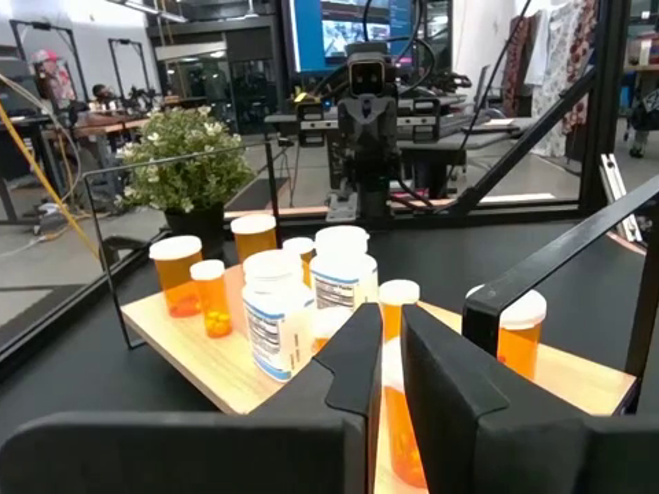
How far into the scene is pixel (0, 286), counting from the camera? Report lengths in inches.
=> 121.7
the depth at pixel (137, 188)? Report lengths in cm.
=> 63.3
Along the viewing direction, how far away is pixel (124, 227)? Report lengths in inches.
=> 148.4
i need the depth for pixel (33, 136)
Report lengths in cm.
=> 431.6
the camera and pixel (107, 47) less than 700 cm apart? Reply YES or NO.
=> YES
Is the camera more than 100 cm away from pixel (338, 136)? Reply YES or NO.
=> NO
